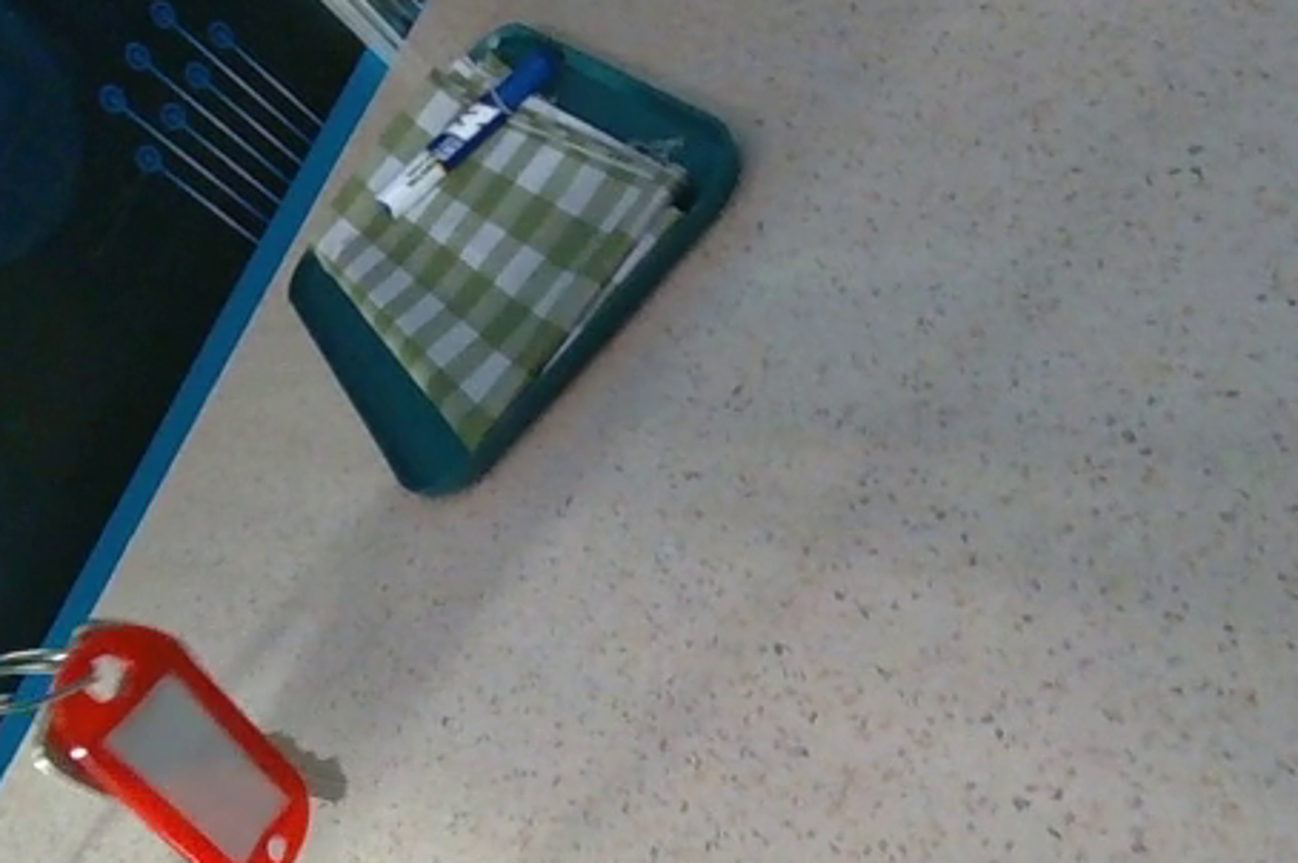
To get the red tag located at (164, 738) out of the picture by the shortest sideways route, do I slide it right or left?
Left
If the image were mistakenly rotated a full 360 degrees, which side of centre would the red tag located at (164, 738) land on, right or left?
Left
